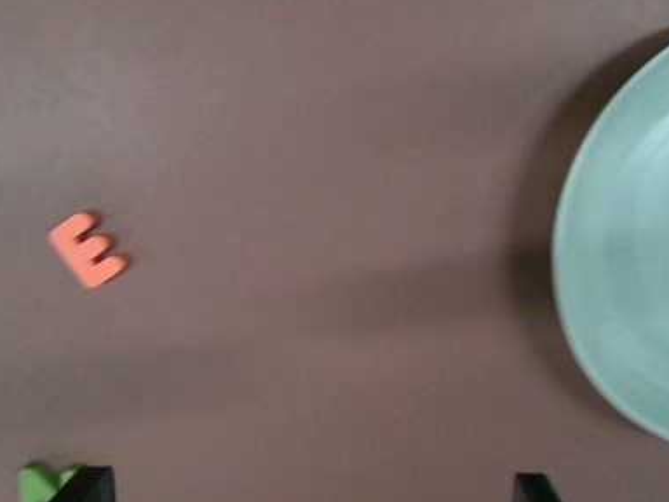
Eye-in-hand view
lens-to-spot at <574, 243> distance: 289 mm.
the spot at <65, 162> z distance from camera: 304 mm.
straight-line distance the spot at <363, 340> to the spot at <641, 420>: 130 mm.
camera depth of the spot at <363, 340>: 320 mm.
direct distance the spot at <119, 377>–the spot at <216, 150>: 119 mm.
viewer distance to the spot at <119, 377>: 326 mm.
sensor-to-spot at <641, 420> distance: 296 mm.
